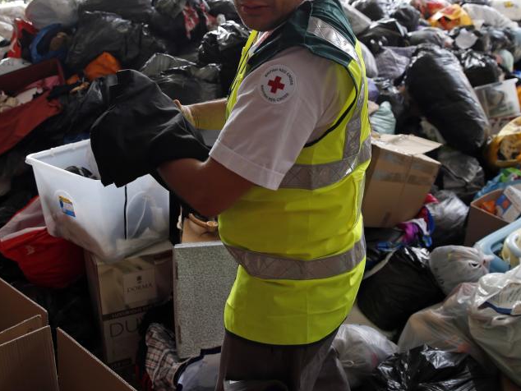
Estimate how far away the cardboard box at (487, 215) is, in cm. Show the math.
Edges: (501, 189), (464, 244)
True size: about 40.4 cm
Size in pixels = sqrt((501 - 464)^2 + (244 - 189)^2) = 66 px
Focal length: about 530 px
Distance = focal length * true size / size in pixels = 530 * 40.4 / 66 = 324.4 cm
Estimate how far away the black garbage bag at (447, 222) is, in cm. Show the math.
Edges: (445, 190), (445, 245)
True size: about 34.6 cm
Size in pixels = 245 - 190 = 55 px
Distance = focal length * true size / size in pixels = 530 * 34.6 / 55 = 333.4 cm
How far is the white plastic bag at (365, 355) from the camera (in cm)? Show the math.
Edges: (350, 387), (395, 344)
True size: about 25.2 cm
Size in pixels = sqrt((395 - 350)^2 + (387 - 344)^2) = 62 px
Distance = focal length * true size / size in pixels = 530 * 25.2 / 62 = 215.4 cm
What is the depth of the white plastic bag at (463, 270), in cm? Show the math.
Edges: (428, 265), (489, 265)
True size: about 29.1 cm
Size in pixels = 489 - 428 = 61 px
Distance = focal length * true size / size in pixels = 530 * 29.1 / 61 = 252.8 cm
